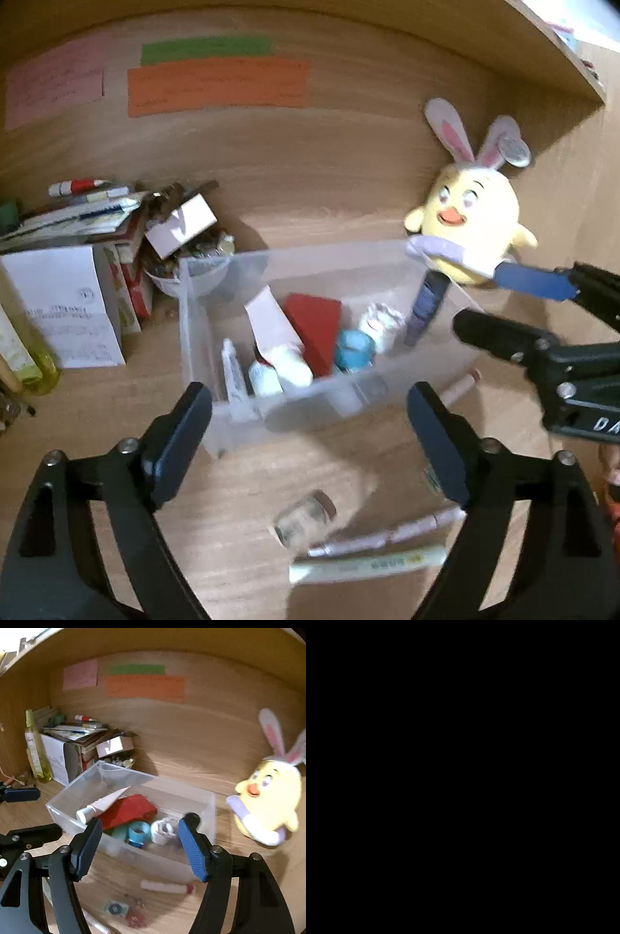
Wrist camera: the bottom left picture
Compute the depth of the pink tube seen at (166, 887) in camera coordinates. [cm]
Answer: 17.4 centimetres
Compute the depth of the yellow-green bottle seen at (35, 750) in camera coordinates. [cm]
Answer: 27.9 centimetres
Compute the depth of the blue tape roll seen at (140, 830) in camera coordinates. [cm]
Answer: 24.7 centimetres
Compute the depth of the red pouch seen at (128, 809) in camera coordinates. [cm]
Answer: 25.6 centimetres
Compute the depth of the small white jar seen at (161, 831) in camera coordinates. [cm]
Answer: 23.2 centimetres
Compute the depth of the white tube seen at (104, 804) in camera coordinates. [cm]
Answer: 23.5 centimetres
